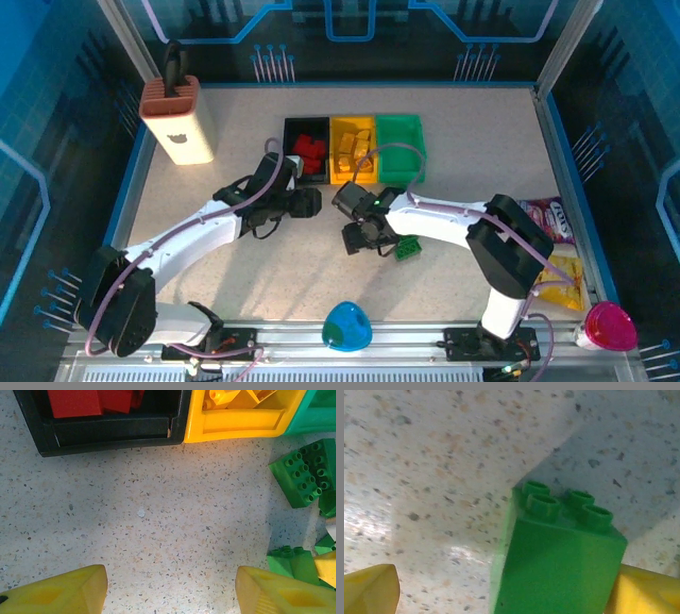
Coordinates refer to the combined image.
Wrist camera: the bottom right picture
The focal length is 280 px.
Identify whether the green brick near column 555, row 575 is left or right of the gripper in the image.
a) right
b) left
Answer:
a)
